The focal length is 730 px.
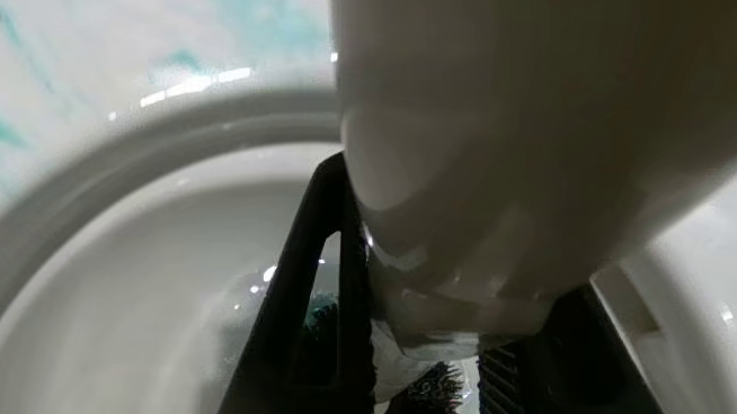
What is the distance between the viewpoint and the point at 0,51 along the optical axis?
0.227 meters

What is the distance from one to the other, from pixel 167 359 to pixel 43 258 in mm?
104

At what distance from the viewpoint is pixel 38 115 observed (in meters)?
0.226

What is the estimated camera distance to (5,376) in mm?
281

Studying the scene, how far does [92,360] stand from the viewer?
0.319 m

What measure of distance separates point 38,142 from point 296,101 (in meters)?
0.084

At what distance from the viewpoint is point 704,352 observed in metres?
0.253

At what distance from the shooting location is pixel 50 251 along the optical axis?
27.1 centimetres

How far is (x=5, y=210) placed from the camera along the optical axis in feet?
0.738

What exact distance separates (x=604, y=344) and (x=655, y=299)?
19.1 cm

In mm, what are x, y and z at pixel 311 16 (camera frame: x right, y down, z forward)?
(-19, -64, 241)

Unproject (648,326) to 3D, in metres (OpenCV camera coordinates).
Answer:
(0.110, 0.047, 0.289)

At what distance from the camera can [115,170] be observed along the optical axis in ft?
0.832

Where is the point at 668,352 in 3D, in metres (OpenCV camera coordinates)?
(0.113, 0.055, 0.278)

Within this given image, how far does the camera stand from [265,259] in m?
0.363

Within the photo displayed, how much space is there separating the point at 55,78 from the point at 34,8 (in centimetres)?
2.4

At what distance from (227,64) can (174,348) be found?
0.175 metres

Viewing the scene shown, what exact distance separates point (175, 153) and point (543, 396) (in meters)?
0.209
